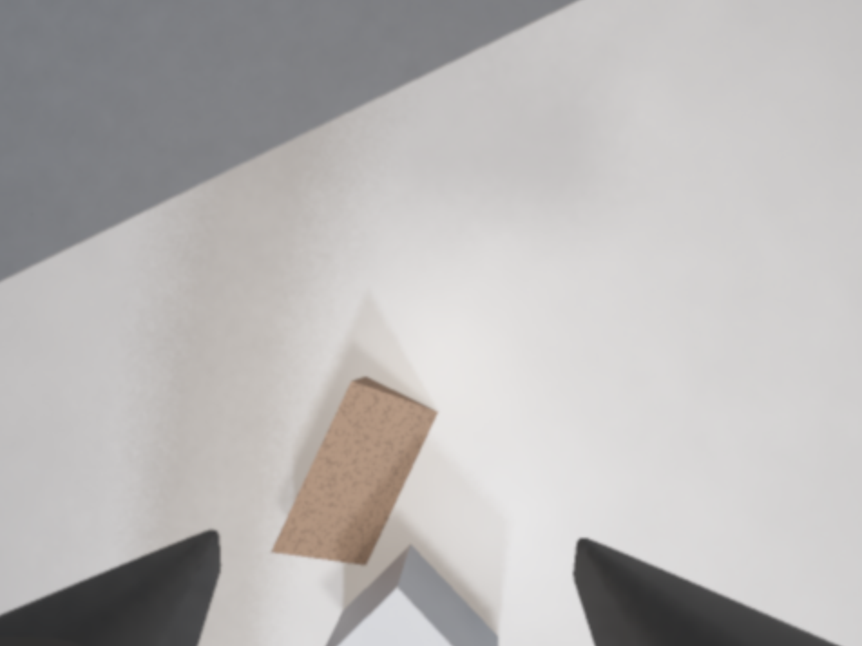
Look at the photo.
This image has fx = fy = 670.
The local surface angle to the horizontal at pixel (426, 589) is 90 degrees.
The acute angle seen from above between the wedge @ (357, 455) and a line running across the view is 65 degrees.
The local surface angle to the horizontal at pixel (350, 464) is 44 degrees.
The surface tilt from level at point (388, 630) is 0 degrees.
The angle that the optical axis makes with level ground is 86 degrees.
